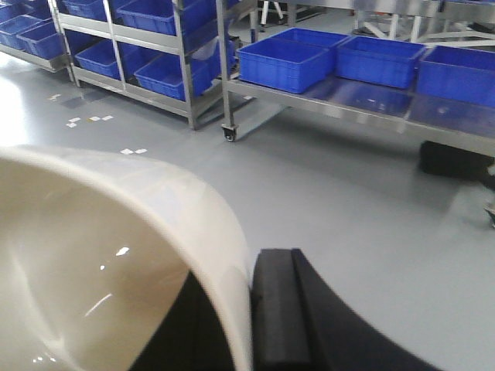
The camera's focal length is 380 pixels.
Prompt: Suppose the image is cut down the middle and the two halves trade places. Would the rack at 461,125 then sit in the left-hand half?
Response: yes

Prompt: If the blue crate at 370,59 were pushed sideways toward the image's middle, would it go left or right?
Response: left

